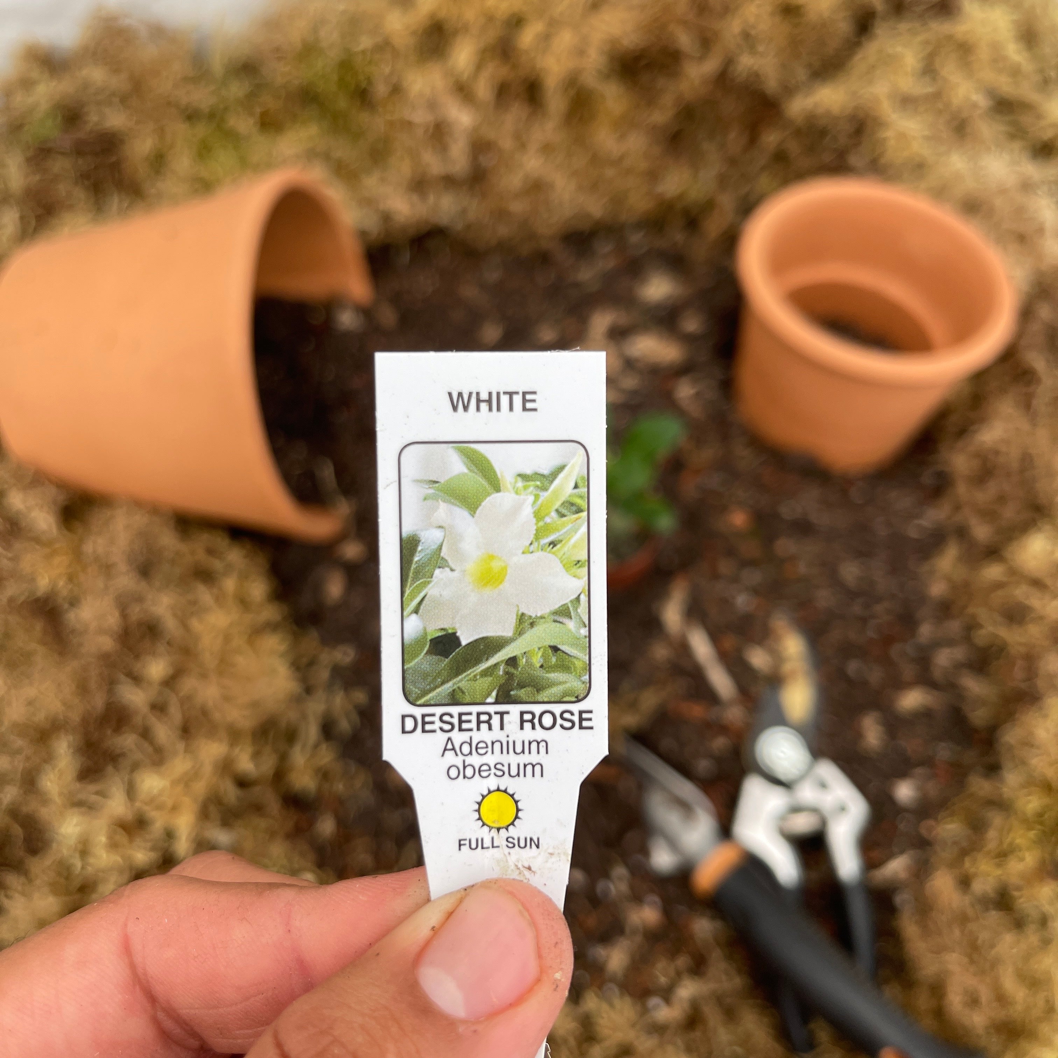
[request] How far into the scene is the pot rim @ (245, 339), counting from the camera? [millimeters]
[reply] Around 325 mm.
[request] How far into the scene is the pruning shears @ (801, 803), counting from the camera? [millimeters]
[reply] Around 355 mm.
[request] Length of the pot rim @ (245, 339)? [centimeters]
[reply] I'd guess 12.6 cm.
